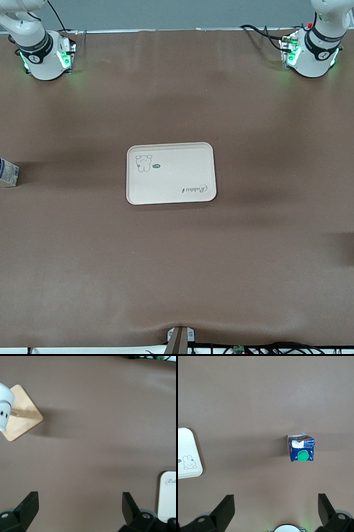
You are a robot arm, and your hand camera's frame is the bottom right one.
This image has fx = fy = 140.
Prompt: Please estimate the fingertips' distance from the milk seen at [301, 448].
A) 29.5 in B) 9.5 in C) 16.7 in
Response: B

